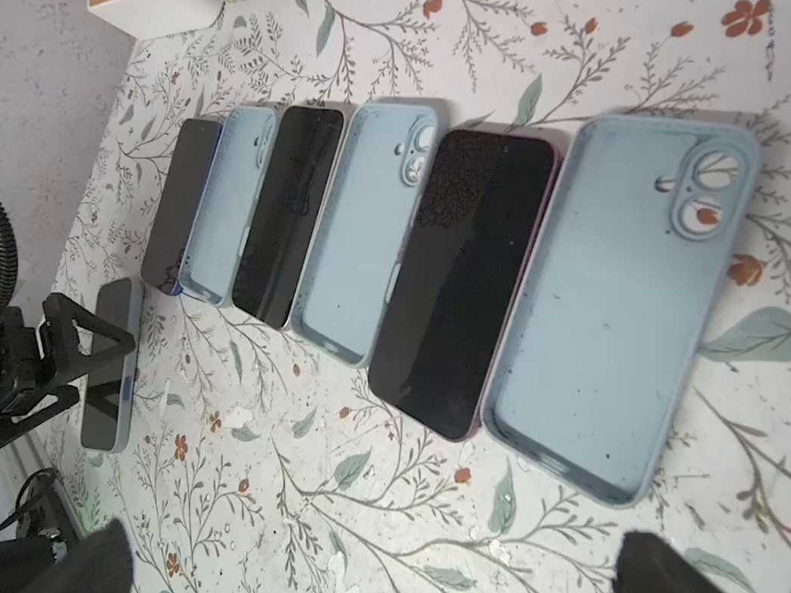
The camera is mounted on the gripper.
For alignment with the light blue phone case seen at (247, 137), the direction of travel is left.
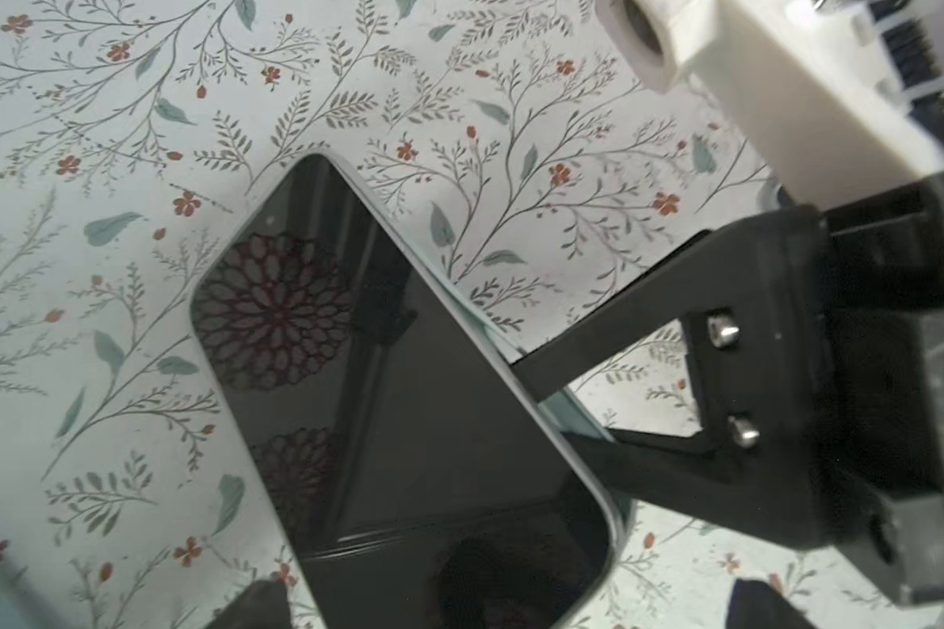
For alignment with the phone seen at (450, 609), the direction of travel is left.
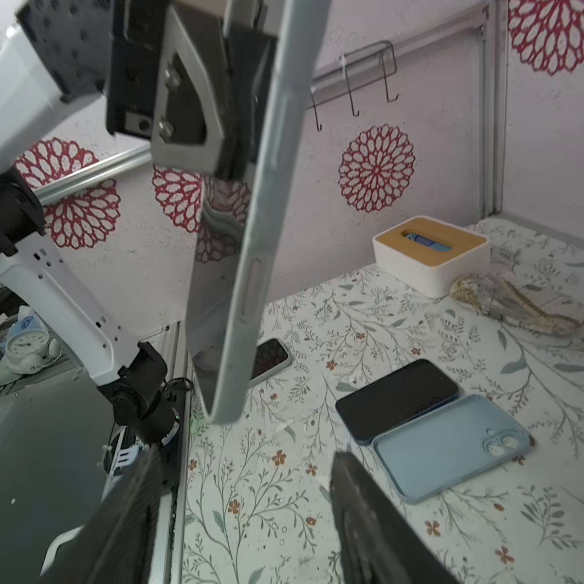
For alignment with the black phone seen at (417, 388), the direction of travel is right.
